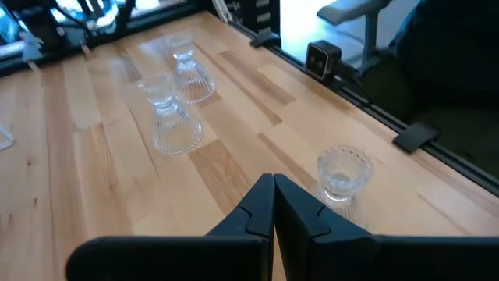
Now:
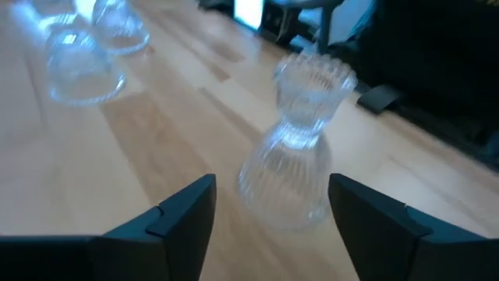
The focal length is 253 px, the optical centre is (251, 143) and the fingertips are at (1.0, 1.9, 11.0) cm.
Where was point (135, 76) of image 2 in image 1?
[209, 125]
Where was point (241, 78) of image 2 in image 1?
[291, 120]
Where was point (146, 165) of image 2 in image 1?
[227, 204]
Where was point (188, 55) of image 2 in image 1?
[246, 100]
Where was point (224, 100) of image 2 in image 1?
[278, 144]
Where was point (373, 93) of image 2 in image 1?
[407, 133]
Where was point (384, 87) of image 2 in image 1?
[419, 126]
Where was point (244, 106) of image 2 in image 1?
[295, 150]
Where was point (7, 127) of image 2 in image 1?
[134, 176]
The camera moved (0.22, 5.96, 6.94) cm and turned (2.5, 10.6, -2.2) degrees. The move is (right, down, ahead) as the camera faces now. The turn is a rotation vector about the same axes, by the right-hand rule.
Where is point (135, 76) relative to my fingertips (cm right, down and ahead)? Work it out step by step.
Match in image 1: (209, 125)
Lens distortion: small
Without the rotation = (209, 125) rotated by (-2.5, -10.6, 2.2) degrees = (160, 133)
Disparity in y = 133 - 76 = 57 px
Pixels from centre = 133 - 143 = -10 px
Depth = (focal length * move down - pixels from centre * move ahead) / disparity = (253 * 5.96 - (-10) * 6.94) / 57 = (1507.88 - (-69.4)) / 57 = 1577.28 / 57 = 27.7 cm
Right of the camera = (x - centre x) * depth / focal length = (135 - 251) * 27.7 / 253 = -12.7 cm
Down from the camera = (y - centre y) * depth / focal length = (76 - 143) * 27.7 / 253 = -7.3 cm
Offset = (right, down, depth) - fingertips = (-12.7, -7.3, 27.7) - (1.0, 1.9, 11.0) = (-13.7, -9.2, 16.7) cm
Between the fingers? no
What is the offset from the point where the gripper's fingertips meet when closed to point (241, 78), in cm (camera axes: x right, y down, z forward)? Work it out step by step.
Match in image 1: (291, 120)
Lens distortion: small
Without the rotation = (291, 120) rotated by (-2.5, -10.6, 2.2) degrees = (244, 132)
Disparity in y = 132 - 78 = 54 px
Pixels from centre = 132 - 143 = -11 px
Depth = (focal length * move down - pixels from centre * move ahead) / disparity = (253 * 5.96 - (-11) * 6.94) / 54 = (1507.88 - (-76.34)) / 54 = 1584.22 / 54 = 29.3 cm
Right of the camera = (x - centre x) * depth / focal length = (241 - 251) * 29.3 / 253 = -1.2 cm
Down from the camera = (y - centre y) * depth / focal length = (78 - 143) * 29.3 / 253 = -7.5 cm
Offset = (right, down, depth) - fingertips = (-1.2, -7.5, 29.3) - (1.0, 1.9, 11.0) = (-2.2, -9.4, 18.3) cm
Between the fingers? no
